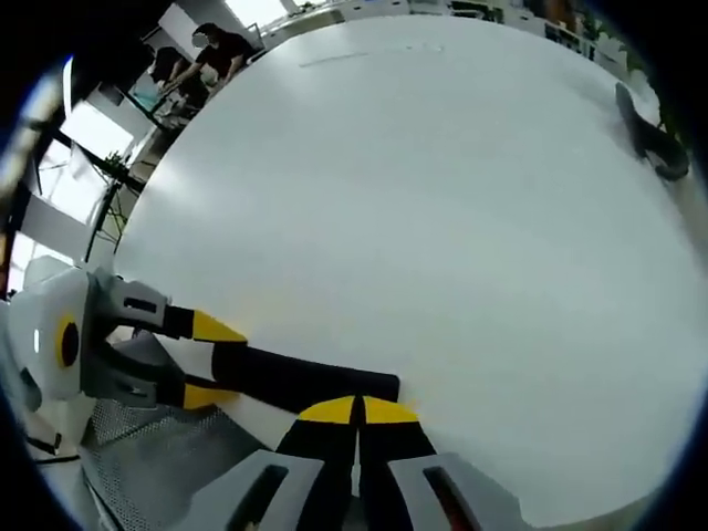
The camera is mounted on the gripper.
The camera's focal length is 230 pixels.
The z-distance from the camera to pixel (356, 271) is 16.2 cm.
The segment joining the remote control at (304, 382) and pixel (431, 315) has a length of 9.5 cm.
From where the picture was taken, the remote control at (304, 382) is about 14.6 cm away.
